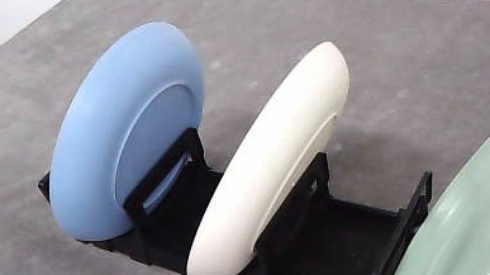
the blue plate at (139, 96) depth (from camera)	434 mm
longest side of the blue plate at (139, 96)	183 mm
